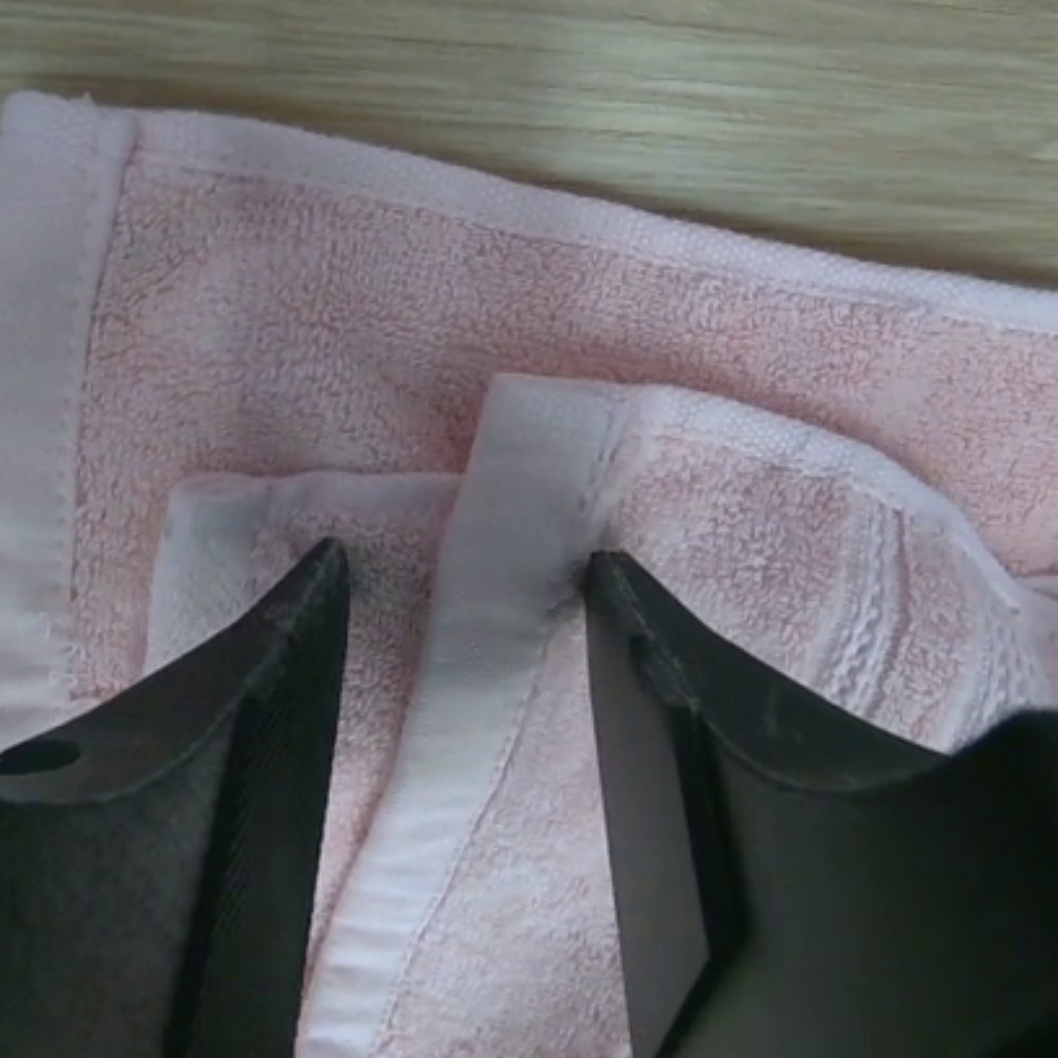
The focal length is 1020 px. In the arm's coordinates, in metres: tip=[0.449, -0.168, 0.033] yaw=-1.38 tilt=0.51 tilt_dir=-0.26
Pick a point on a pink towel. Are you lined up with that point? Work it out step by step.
Pink towel: at (216, 343)
Going straight down, the gripper lands at: (474, 566)
Error right in the image ≈ -0.033 m
Error up in the image ≈ 0.034 m
Image right, in the arm's axes = (cos(yaw), sin(yaw)) = (cos(-1.38), sin(-1.38)) = (0.190, -0.982)
Image up, in the arm's axes = (-sin(yaw), cos(yaw)) = (0.982, 0.190)
Move = error right * image right + error up * image up = -0.033 * (0.190, -0.982) + 0.034 * (0.982, 0.190) = (0.027, 0.039) m
New position = tip + move = (0.449, -0.168) + (0.027, 0.039) = (0.476, -0.129) m
Length of the move = sqrt(0.027^2 + 0.039^2) = 0.047 m
Lined up (within 0.02 m)? 0.047 >= 0.02, so no
